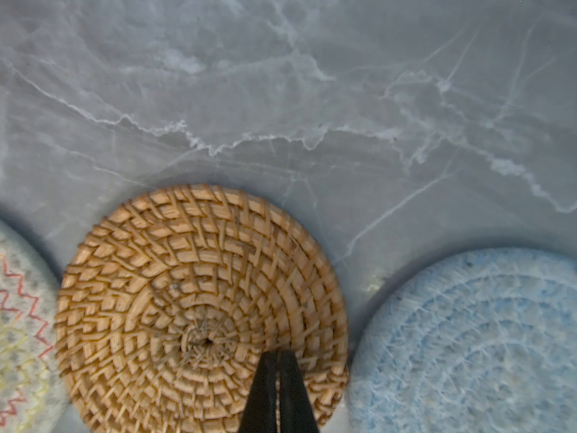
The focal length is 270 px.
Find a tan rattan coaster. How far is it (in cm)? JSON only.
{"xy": [201, 282], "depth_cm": 9.7}
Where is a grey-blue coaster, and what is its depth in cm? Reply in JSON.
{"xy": [503, 362], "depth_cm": 9.3}
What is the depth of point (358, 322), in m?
0.100
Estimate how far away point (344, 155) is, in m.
0.094
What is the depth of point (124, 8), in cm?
9.3
